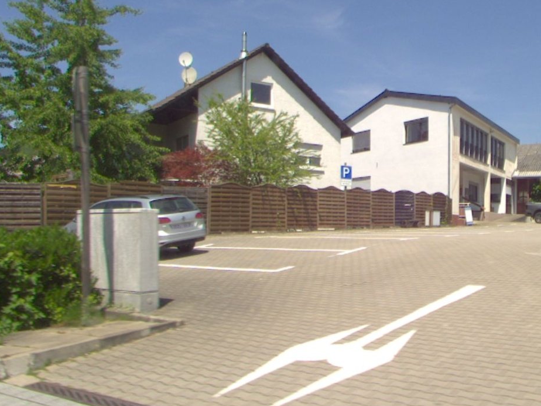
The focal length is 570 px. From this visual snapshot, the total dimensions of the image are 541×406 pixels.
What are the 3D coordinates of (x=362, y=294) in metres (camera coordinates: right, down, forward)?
(1.36, 1.30, 8.33)

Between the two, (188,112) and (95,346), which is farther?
(188,112)

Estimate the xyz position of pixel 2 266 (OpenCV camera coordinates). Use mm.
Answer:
(-3215, 769, 7820)

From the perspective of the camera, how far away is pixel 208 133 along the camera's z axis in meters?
28.4

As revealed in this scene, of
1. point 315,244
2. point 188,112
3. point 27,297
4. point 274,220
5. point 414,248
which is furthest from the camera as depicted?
point 188,112

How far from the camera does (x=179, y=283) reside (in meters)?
10.4

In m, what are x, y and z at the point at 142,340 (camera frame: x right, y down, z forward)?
(-1.42, 1.52, 6.91)

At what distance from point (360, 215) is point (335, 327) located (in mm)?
20365

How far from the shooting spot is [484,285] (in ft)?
26.8

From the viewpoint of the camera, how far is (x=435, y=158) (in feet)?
112

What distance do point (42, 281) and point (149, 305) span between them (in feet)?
4.44

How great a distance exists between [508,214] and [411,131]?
13071 millimetres

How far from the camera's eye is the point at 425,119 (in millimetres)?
35231

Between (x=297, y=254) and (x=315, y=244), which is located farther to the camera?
(x=315, y=244)

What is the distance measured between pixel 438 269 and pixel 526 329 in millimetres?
4040

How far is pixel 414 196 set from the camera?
29412mm

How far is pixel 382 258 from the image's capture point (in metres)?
11.4

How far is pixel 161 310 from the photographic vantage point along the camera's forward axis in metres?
8.31

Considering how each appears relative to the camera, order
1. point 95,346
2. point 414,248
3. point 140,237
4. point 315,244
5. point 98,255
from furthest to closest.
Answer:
point 315,244
point 414,248
point 98,255
point 140,237
point 95,346

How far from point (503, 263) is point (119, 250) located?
20.7ft

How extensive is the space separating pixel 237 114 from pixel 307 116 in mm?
7612

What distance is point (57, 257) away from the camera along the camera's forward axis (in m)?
8.43

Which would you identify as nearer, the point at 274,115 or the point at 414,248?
the point at 414,248
